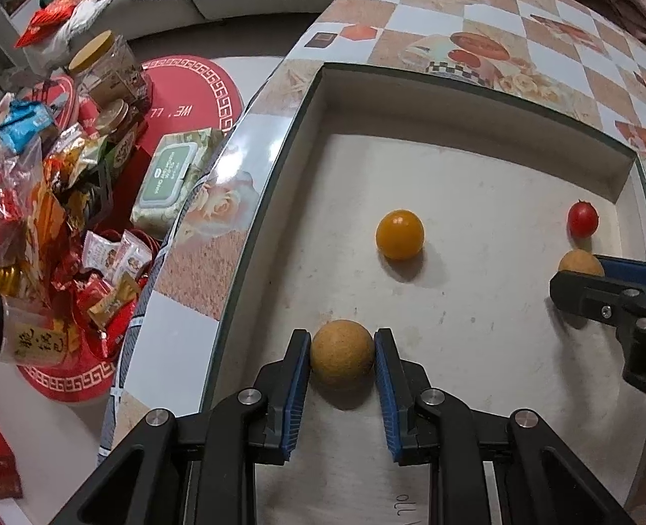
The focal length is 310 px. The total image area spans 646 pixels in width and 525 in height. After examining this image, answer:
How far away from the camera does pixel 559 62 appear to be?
17.6 centimetres

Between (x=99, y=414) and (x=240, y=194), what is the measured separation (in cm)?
45.1

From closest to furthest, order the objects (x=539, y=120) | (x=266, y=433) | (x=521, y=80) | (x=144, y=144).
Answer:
(x=266, y=433), (x=539, y=120), (x=521, y=80), (x=144, y=144)

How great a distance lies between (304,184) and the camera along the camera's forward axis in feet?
0.52

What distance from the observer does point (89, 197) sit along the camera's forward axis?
34.5 cm

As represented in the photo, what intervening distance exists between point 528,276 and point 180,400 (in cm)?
18.6

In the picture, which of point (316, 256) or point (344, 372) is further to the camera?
point (316, 256)

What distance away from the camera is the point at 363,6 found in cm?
21.8

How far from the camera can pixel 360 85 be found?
15.1cm

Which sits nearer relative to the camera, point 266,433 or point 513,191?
point 266,433

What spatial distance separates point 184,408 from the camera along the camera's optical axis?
134 mm

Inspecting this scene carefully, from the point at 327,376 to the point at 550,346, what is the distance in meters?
0.11

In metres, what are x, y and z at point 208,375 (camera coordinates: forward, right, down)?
(0.102, -0.042, 0.041)

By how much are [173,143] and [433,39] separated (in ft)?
1.13

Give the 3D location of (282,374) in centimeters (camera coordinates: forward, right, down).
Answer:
(8.8, -1.2, 3.4)

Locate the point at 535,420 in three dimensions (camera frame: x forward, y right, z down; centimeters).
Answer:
(5.7, 5.3, 4.1)

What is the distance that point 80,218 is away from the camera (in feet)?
1.14

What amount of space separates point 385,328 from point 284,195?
77 millimetres

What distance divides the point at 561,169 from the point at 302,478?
0.22 metres

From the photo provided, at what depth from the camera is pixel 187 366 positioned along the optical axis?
140mm

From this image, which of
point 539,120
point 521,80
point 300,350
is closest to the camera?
point 300,350

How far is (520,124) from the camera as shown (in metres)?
0.14

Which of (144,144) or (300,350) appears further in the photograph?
(144,144)
